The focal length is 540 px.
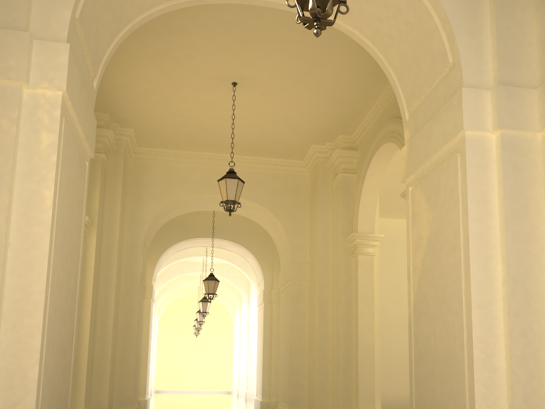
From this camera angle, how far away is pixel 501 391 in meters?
4.57

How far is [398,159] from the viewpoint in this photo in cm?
1406

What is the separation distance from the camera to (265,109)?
1147 cm

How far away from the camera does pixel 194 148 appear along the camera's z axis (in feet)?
44.0

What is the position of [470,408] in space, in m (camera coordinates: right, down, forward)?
(1.74, 1.77, 4.57)

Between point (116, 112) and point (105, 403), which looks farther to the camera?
point (116, 112)

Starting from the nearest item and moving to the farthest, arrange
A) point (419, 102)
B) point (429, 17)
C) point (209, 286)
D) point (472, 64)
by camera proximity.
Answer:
point (472, 64) → point (429, 17) → point (419, 102) → point (209, 286)

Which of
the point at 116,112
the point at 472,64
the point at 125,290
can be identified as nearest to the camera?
the point at 472,64

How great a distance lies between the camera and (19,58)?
4.61 meters

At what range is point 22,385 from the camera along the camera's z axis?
398 cm

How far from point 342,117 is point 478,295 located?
744 centimetres

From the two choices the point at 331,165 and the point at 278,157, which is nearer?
the point at 331,165

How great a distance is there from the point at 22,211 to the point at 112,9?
2.54 m

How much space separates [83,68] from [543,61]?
4.39 meters

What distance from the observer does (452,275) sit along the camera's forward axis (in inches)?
204

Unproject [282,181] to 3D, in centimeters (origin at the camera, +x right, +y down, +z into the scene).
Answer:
(25, -55, 1398)

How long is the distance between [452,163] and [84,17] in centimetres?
372

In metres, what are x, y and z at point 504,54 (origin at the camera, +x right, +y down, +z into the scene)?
(2.21, -1.41, 5.45)

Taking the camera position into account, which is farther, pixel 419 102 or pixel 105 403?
pixel 105 403

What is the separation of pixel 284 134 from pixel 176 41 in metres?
3.88

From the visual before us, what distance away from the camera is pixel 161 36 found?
9.24 metres

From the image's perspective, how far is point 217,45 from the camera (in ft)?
30.9

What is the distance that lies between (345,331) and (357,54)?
214 inches
